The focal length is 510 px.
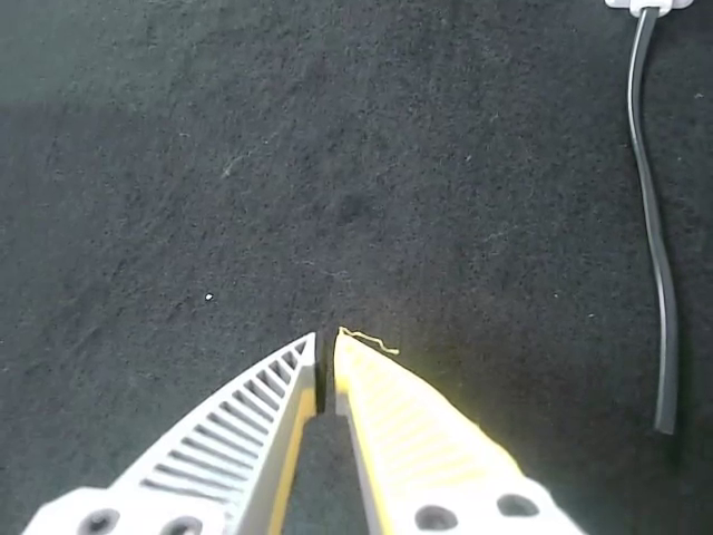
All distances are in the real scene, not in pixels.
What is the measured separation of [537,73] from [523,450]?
0.406 ft

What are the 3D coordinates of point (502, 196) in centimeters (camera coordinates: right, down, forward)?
(5.2, -2.1, 16.5)

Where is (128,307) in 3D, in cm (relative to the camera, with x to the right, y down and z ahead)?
(-8.1, 1.8, 19.2)

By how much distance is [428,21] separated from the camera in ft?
0.641

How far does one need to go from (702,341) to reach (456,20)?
0.448 ft

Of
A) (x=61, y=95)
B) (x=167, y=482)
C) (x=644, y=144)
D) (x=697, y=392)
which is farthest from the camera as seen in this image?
(x=61, y=95)

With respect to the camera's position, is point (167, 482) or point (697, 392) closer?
point (167, 482)

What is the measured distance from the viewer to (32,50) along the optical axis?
0.836 ft

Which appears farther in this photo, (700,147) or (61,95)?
(61,95)

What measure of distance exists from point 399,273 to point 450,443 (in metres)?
0.081

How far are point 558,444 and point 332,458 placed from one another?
0.065m

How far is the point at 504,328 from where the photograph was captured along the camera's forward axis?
153 mm

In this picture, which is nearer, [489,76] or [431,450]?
[431,450]

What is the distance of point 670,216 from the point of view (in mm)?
150

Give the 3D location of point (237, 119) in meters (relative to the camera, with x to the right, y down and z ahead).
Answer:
(-0.043, -0.057, 0.205)

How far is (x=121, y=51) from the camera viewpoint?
0.236 meters

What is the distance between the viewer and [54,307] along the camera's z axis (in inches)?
7.94

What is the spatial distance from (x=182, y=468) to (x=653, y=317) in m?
0.129

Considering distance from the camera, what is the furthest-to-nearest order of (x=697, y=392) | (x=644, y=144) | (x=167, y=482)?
(x=644, y=144) > (x=697, y=392) > (x=167, y=482)

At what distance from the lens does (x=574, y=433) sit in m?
0.139

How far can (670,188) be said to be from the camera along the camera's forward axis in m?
0.152

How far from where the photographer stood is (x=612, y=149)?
161mm

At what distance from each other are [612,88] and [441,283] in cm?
8.6
